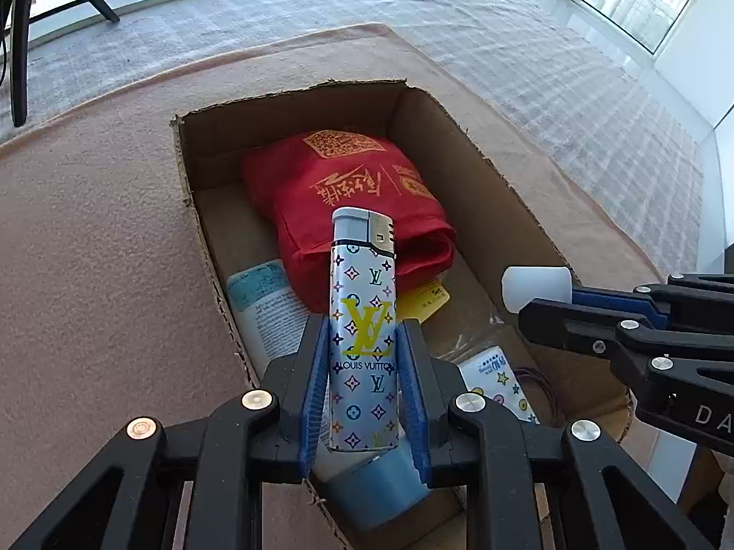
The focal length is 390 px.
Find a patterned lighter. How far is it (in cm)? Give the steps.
Location: (362, 255)
Edge pixels: (331, 329), (394, 329)
Span in the image = 394 − 331 = 63 px
True span ≈ 2.0 cm
Depth = focal length × true span / span in the image = 390 × 2.0 / 63 = 12.4 cm
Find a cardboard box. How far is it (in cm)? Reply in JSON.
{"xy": [421, 537], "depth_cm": 14.9}
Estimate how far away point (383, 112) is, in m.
0.27
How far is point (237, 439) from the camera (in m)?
0.07
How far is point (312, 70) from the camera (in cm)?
35.3
